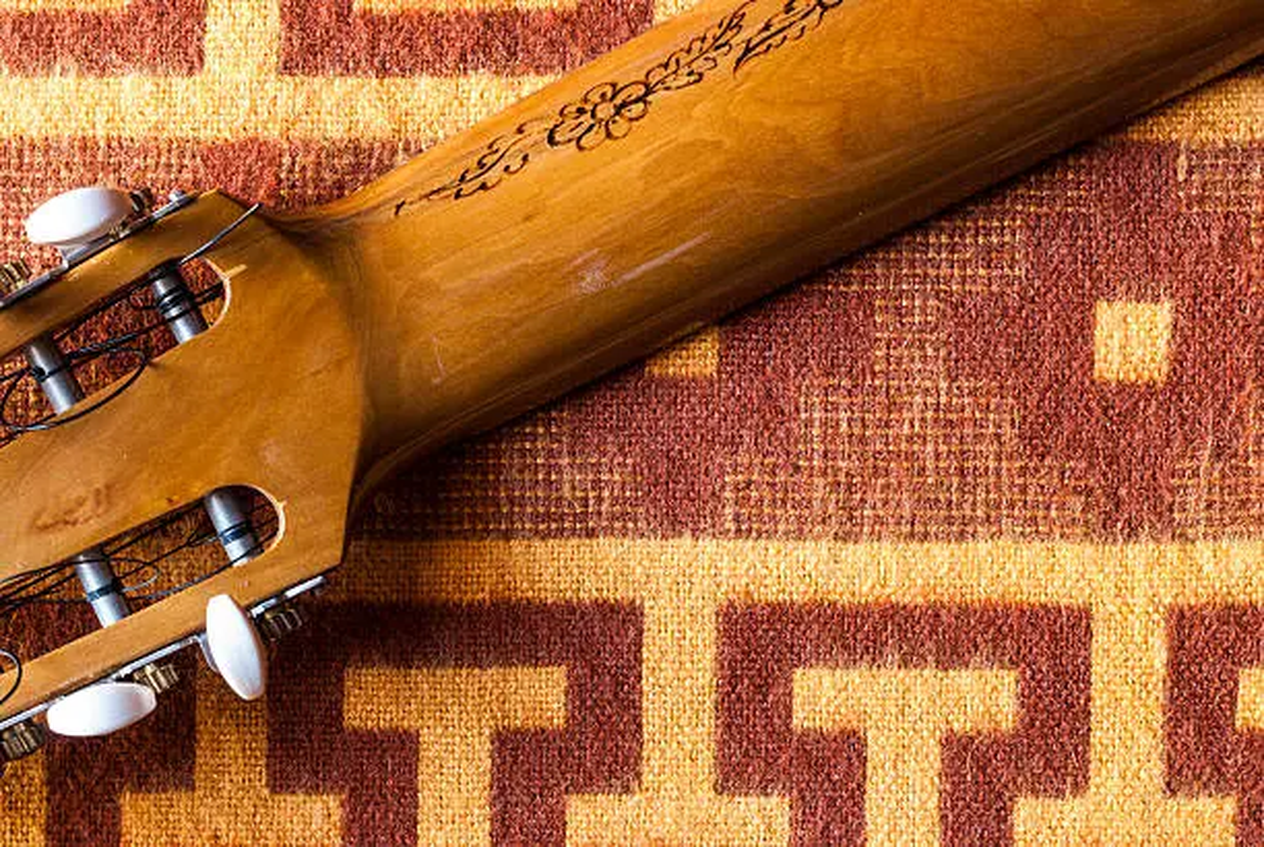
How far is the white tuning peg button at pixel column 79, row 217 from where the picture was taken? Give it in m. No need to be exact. The depth is 0.51 metres.
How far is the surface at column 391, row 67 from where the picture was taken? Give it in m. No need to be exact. The depth is 0.58 metres.
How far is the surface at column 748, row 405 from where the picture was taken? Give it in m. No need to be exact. The depth is 0.58 metres.
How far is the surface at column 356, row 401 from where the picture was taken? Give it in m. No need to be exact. The depth is 0.54 metres.
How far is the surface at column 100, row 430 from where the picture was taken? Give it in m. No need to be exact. The depth is 0.53 metres.
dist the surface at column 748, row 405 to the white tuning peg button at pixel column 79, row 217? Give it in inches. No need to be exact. About 7 inches apart.
